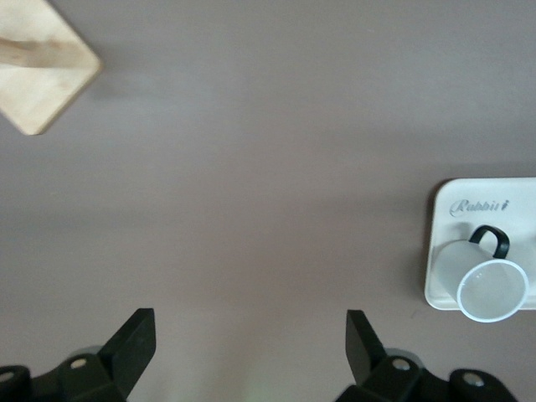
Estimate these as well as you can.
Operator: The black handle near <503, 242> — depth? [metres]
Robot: 0.436
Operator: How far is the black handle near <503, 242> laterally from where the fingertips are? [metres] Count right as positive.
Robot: +0.326
